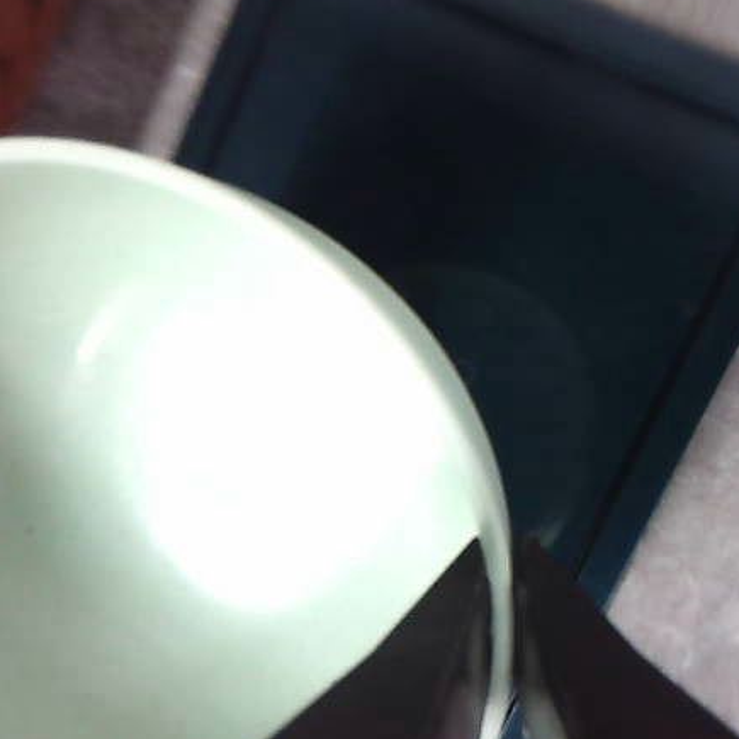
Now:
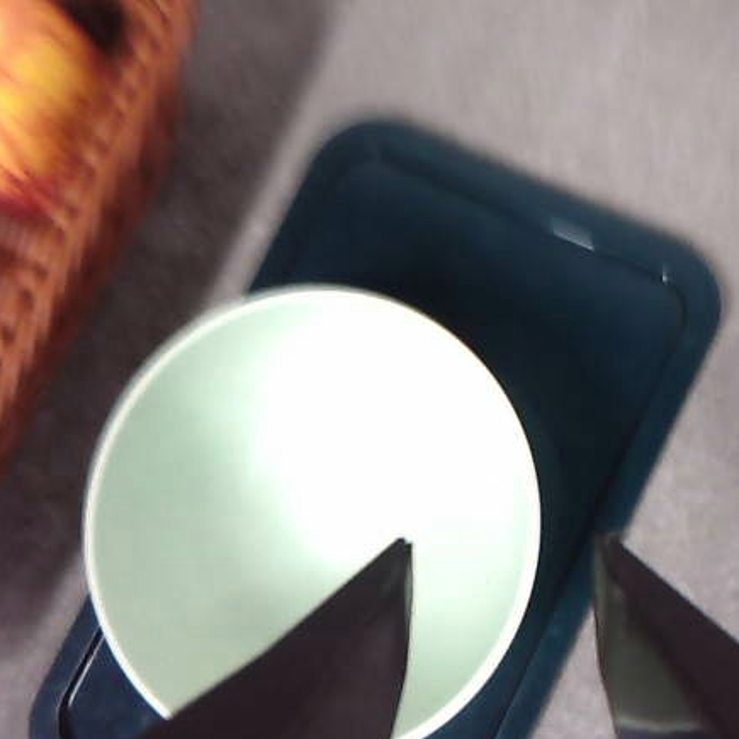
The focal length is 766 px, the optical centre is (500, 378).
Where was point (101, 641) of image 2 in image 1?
hidden
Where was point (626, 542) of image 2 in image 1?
[676, 487]
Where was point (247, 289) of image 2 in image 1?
[177, 156]
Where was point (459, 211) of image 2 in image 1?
[451, 36]
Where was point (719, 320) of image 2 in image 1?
out of view
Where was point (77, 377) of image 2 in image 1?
out of view
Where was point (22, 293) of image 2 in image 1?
out of view
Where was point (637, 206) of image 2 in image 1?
[704, 19]
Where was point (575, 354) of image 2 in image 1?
[611, 236]
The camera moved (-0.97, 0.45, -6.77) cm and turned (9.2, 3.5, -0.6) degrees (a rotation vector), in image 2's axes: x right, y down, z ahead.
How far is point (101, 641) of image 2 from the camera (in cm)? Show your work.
Same point in image 1: hidden, so can't triangulate
Estimated depth ≈ 27.6 cm
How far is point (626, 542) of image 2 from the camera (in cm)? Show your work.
Same point in image 1: (676, 487)
Lens distortion: small
Corrected for the turn = (676, 487) rotated by (-9.2, -3.5, 0.6) degrees = (631, 616)
Disparity in y = 616 − 542 = 74 px
Pixels from centre = 616 − 378 = 238 px
Depth = (focal length × move down − pixels from centre × move ahead) / disparity = (766 × 0.45 − 238 × (-6.77)) / 74 = (344.7 − (-1611.26)) / 74 = 1955.96 / 74 = 26.4 cm
